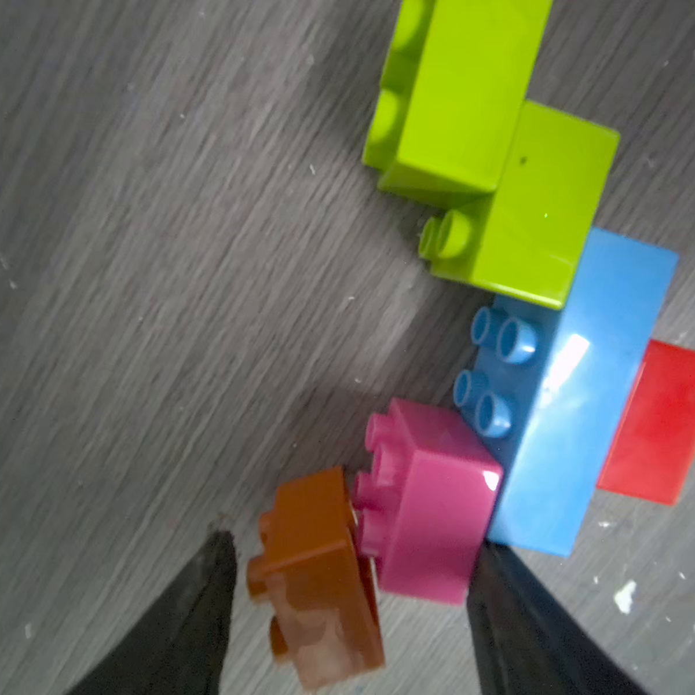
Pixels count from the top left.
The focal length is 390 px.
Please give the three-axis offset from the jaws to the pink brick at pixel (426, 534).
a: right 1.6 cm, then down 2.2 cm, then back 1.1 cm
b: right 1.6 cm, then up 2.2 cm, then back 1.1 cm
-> b
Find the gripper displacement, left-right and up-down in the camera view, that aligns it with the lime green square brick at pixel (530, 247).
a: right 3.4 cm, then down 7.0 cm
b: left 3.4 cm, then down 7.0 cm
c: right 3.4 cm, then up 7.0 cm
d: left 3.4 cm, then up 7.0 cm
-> c
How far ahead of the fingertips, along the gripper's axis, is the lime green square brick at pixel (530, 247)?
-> 0.7 cm
